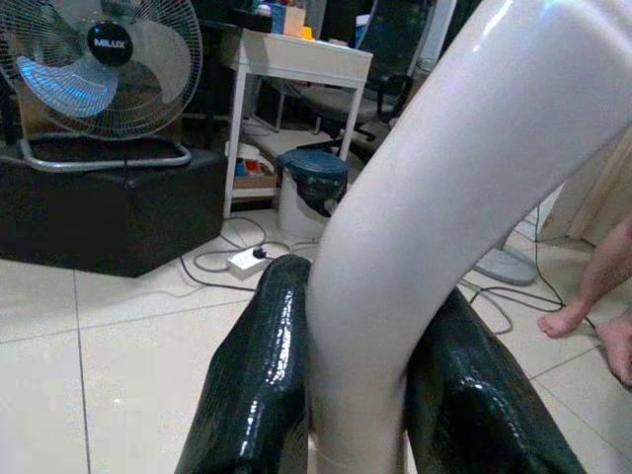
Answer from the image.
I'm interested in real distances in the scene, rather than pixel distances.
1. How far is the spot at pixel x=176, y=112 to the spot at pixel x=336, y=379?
Approximately 1095 mm.
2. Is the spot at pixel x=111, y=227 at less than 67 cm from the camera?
No.
